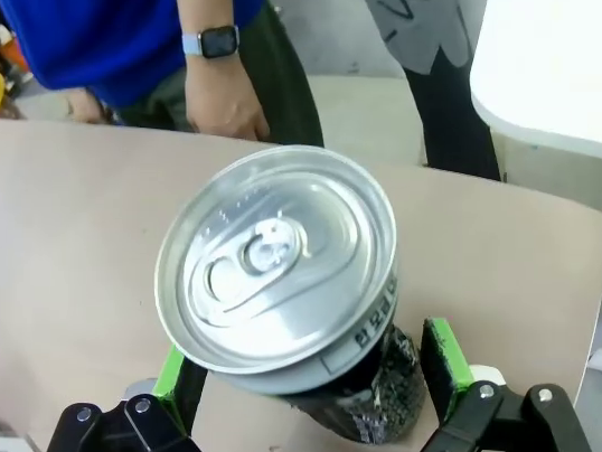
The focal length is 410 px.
The nearer to the camera, of point (x=22, y=207) and point (x=417, y=195), is point (x=417, y=195).
Of the two, point (x=432, y=307) and point (x=68, y=445), the one nearest the camera is point (x=68, y=445).
Relative to the camera, point (x=140, y=222) is deeper than point (x=275, y=257) by 8.8 inches.
Point (x=504, y=22) lies at roughly 11.0 inches from the camera.
Measured point to point, point (x=22, y=207) and point (x=432, y=307) are 18.4 inches apart.
The real-world distance between point (x=68, y=445) and point (x=417, y=195) is approximately 8.1 inches.
Between point (x=504, y=22) and point (x=275, y=257), the distance is 12.4 inches.
